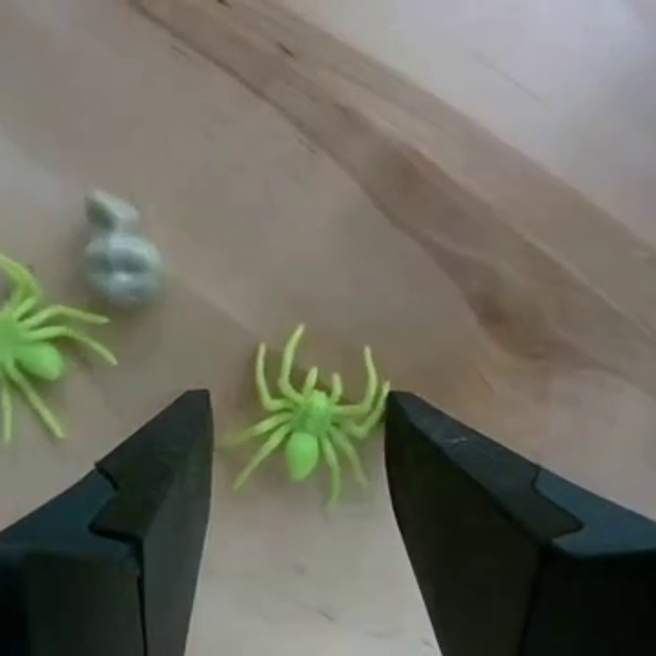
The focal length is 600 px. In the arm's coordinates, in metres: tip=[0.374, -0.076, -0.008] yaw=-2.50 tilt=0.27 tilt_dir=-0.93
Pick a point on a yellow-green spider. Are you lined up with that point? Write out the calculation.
Yellow-green spider: pixel (310, 414)
Going straight down, the gripper lands at: (311, 423)
Gap right in the picture ≈ 0.000 m
Gap up in the picture ≈ 0.002 m
Picture right, in the arm's axes = (cos(yaw), sin(yaw)) = (cos(-2.50), sin(-2.50)) = (-0.801, -0.598)
Picture up, in the arm's axes = (-sin(yaw), cos(yaw)) = (0.598, -0.801)
Move = gap right × picture right + gap up × picture up = 0.000 × (-0.801, -0.598) + 0.002 × (0.598, -0.801) = (0.001, -0.002) m
Target = tip + move = (0.374, -0.076) + (0.001, -0.002) = (0.375, -0.078) m
Distance to move = √(0.001² + (-0.002)²) = 0.002 m
Lined up (within 0.02 m)? 0.002 < 0.02, so yes
